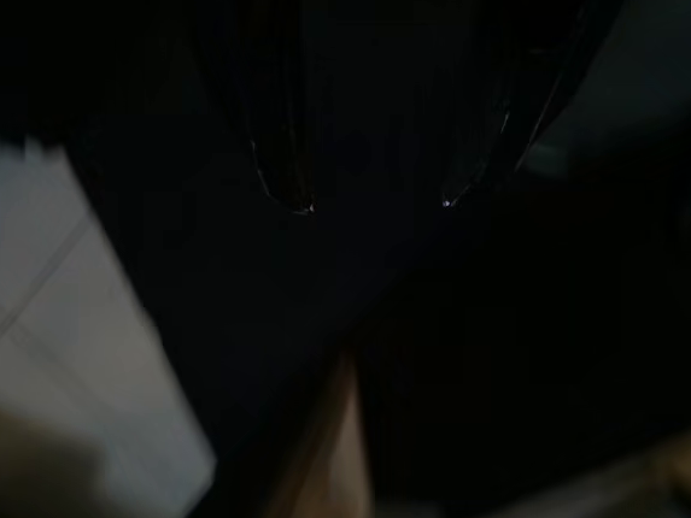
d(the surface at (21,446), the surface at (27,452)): 1.4 cm.
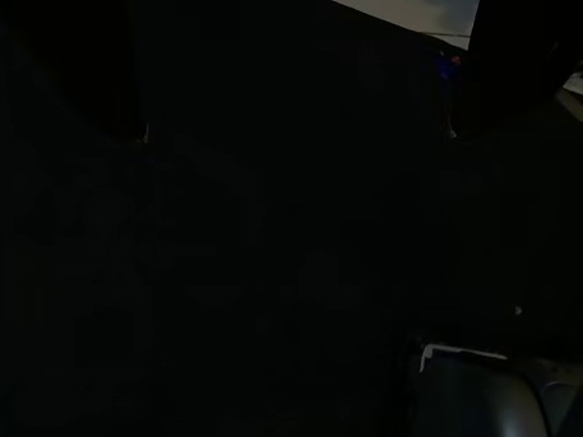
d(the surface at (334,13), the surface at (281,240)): 36.0 cm.
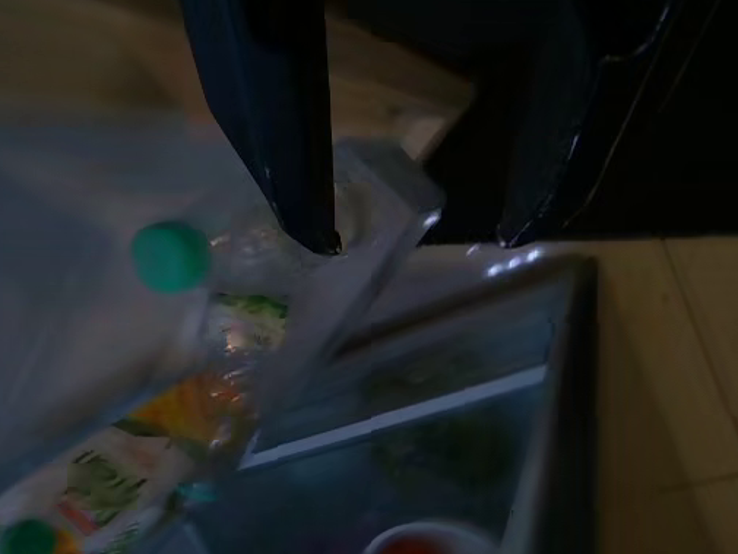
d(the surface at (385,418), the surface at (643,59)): 49.0 cm.
